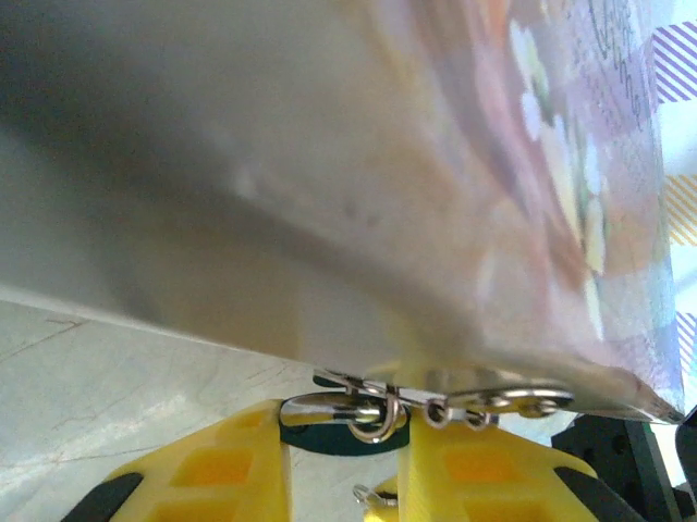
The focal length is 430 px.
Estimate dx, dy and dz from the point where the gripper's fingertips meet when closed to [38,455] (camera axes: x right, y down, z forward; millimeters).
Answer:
(-85, 18, 24)

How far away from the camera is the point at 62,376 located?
0.389 feet

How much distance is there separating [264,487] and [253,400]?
0.366 ft

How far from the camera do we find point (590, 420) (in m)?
0.166

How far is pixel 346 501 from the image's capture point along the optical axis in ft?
0.703

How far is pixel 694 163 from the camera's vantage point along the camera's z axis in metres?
0.513

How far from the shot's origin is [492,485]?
61mm

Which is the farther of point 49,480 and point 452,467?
point 49,480

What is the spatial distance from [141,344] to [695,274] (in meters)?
0.648

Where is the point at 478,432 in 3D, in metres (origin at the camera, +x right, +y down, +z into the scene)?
(0.024, 0.030, 0.074)

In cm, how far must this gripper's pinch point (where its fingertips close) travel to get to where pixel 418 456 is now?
2.8

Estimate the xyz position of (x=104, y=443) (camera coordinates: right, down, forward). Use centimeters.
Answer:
(-7.2, 5.5, 12.9)

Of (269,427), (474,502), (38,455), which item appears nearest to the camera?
(474,502)

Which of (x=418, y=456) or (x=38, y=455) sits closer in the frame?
(x=418, y=456)

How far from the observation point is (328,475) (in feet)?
0.661

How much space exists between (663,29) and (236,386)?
637mm

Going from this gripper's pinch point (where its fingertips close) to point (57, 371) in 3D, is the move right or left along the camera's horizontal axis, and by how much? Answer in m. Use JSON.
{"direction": "left", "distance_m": 0.080}

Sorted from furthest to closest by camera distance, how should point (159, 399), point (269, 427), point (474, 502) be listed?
point (159, 399)
point (269, 427)
point (474, 502)

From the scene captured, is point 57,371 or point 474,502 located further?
point 57,371

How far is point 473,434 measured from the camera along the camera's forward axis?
0.074m

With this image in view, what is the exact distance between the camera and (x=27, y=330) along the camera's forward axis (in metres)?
0.111

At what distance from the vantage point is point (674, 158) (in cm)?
52.5

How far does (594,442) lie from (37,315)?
192 mm

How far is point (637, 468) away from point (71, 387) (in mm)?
183

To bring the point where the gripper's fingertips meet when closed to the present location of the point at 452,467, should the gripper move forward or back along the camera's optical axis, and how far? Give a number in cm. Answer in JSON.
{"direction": "back", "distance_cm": 2.4}

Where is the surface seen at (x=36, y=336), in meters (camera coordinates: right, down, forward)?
(-0.082, 0.020, 0.113)

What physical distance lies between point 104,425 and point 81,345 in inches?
1.06
